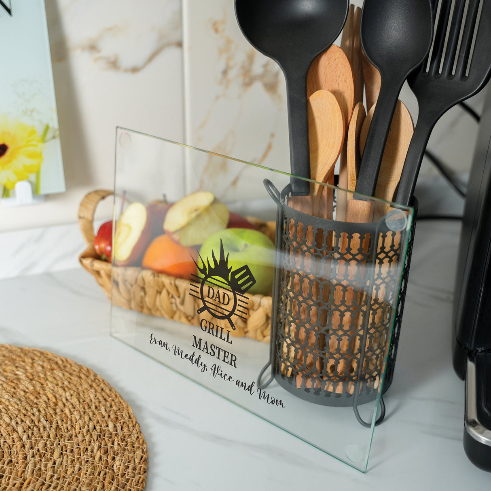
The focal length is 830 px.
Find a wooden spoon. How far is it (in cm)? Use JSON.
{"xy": [358, 78], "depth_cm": 73.7}
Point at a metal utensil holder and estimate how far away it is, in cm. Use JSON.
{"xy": [336, 305], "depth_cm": 71.2}
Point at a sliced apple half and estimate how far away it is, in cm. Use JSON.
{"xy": [132, 235], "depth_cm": 85.7}
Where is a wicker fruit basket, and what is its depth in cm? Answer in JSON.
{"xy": [162, 286], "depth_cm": 85.2}
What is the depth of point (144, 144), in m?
0.82
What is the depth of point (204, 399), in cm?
80.6
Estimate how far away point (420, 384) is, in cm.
83.6
